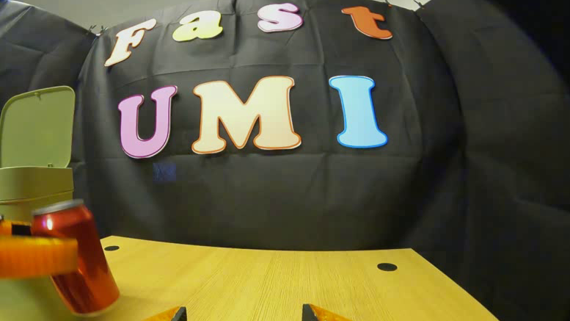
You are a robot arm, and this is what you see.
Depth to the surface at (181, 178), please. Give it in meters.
0.727 m
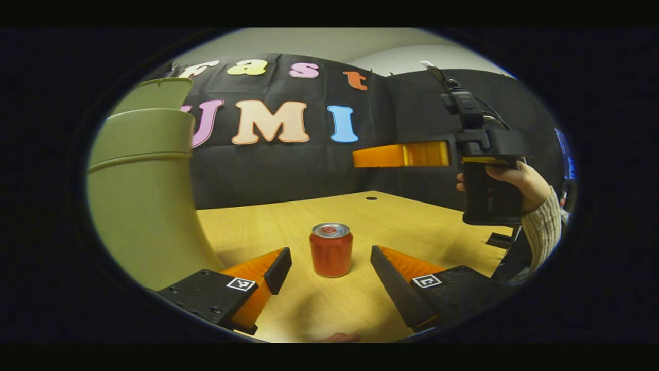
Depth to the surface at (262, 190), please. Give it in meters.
0.704 m
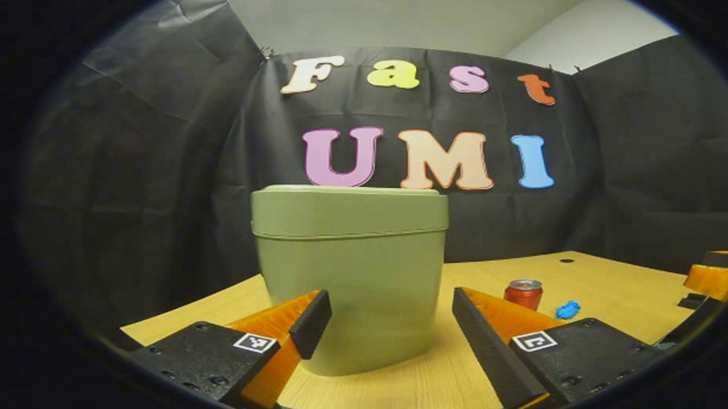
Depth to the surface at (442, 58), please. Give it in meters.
0.896 m
